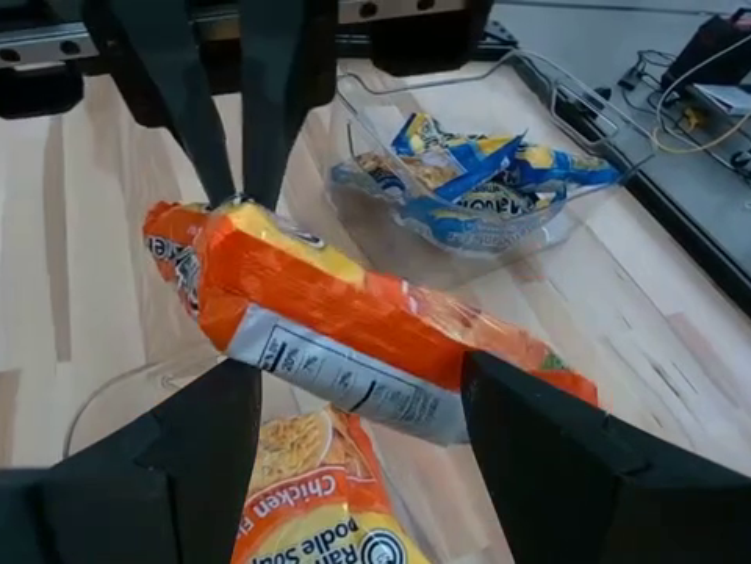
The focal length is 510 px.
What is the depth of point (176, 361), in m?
0.340
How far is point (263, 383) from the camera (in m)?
0.334
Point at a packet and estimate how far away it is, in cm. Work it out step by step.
Pixel: (363, 337)
Edge pixels: (330, 399), (387, 276)
Size in pixels = sqrt((387 - 330)^2 + (399 - 276)^2) = 136 px
Real size ≈ 2.9 cm
Distance = focal length * real size / size in pixels = 510 * 2.9 / 136 = 10.9 cm
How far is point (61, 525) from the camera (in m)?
0.037
